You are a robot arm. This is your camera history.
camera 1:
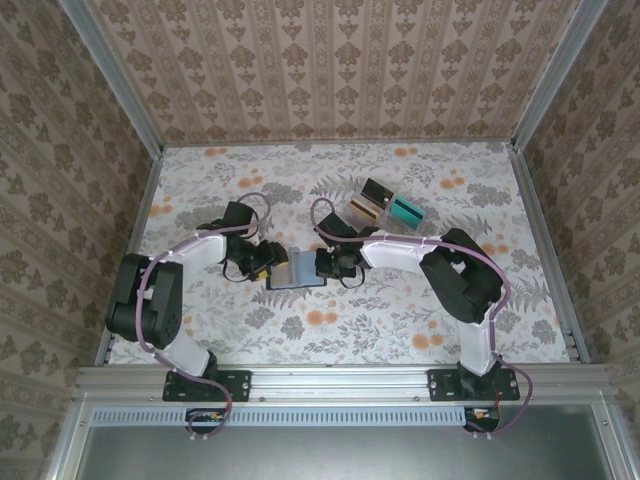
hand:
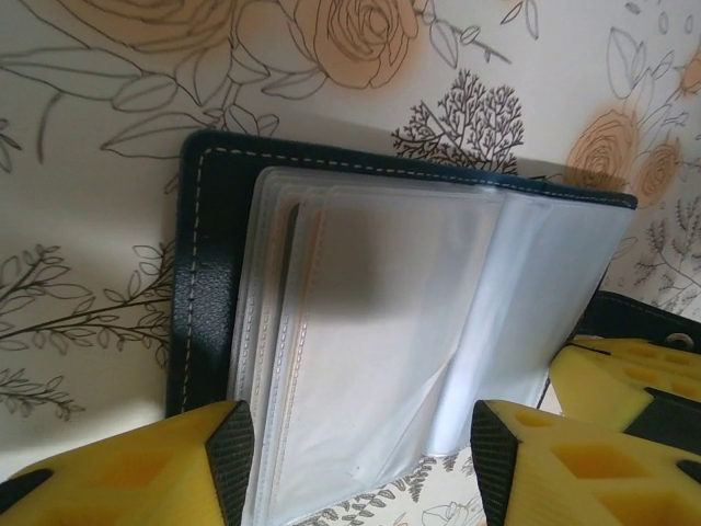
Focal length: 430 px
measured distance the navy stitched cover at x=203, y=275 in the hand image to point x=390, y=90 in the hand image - 5.8 centimeters
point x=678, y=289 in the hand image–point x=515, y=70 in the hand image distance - 19.0 centimeters
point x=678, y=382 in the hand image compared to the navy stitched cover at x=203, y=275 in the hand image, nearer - the navy stitched cover at x=203, y=275 in the hand image
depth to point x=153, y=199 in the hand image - 8.1 centimeters
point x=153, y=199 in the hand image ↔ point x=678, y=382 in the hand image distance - 16.7 centimeters
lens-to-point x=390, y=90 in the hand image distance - 9.6 centimeters
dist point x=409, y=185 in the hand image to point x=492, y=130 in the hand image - 3.8 centimeters
